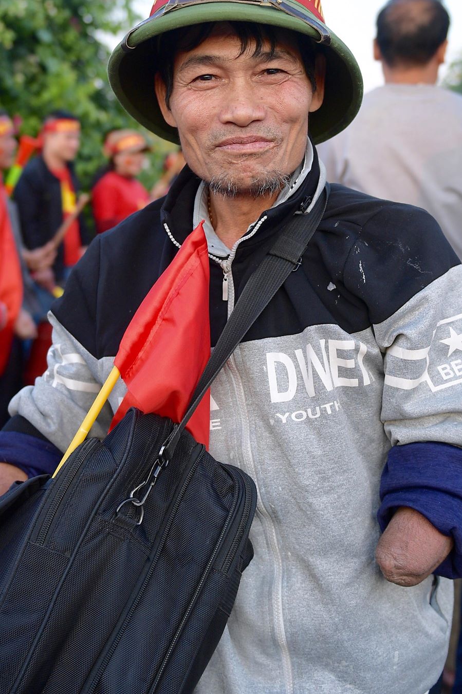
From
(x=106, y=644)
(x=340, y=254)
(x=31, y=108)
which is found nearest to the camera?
(x=106, y=644)

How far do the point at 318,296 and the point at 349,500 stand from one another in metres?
0.37

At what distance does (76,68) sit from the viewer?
22.4 ft

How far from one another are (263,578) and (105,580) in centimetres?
36

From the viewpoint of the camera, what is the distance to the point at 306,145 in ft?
5.22

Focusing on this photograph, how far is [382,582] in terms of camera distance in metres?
1.46

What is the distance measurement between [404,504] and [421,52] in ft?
7.52

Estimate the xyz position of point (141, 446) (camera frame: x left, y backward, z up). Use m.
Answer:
(0.14, -1.27, -0.16)

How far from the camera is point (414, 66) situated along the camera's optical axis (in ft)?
10.1

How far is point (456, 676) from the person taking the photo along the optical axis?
2220 millimetres

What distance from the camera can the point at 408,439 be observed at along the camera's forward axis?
1.33m

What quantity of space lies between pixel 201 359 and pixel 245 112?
464 mm

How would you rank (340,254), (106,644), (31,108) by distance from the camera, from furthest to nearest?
(31,108) → (340,254) → (106,644)

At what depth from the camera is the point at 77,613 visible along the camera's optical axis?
119 centimetres

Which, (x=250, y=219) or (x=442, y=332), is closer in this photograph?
(x=442, y=332)

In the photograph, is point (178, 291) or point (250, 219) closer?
point (178, 291)

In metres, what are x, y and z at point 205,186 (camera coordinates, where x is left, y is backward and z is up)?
(0.05, -1.66, 0.33)

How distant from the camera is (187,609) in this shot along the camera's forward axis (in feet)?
4.05

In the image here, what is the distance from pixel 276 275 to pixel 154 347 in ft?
0.86

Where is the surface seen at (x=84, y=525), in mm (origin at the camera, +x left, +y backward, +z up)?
(221, -1210, -270)

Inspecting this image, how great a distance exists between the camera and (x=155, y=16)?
4.92ft

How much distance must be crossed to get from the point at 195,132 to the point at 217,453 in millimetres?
613

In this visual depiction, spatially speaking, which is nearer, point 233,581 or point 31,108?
point 233,581
